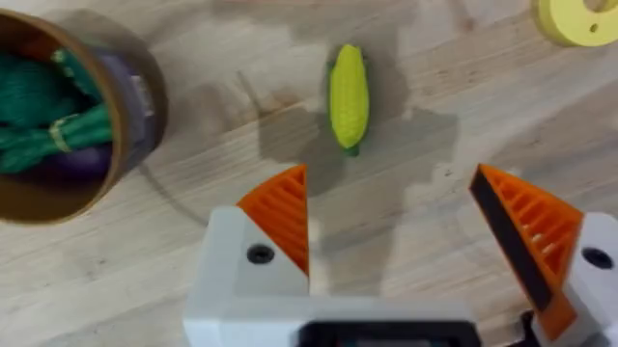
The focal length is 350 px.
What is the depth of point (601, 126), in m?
0.34
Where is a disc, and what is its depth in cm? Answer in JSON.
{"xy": [579, 19], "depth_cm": 30.5}
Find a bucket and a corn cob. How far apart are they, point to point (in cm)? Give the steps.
Bucket: pixel (121, 145), depth ≈ 23.8 cm
Corn cob: pixel (348, 95), depth ≈ 30.0 cm
Offset in the image plane ≈ 16.8 cm
Depth offset = 30.0 - 23.8 = 6.2 cm
Total distance = √(offset in the image plane² + depth offset²) = √(16.8² + 6.2²) = 17.9 cm
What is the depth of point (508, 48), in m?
0.32
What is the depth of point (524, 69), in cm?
32.5
